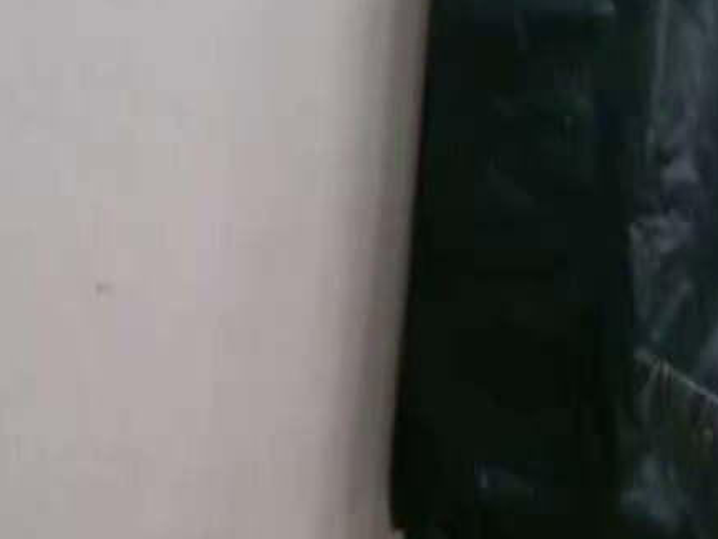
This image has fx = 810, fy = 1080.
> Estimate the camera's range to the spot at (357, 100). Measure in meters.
Roughly 0.403 m.
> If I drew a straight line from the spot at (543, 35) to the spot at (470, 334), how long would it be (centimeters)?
I'd say 10.3 cm.
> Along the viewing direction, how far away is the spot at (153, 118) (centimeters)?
Approximately 38.3 cm.
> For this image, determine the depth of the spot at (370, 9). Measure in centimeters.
It's 40.1 cm away.
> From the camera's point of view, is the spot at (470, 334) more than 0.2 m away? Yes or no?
Yes.
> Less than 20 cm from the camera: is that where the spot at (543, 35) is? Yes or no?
No.
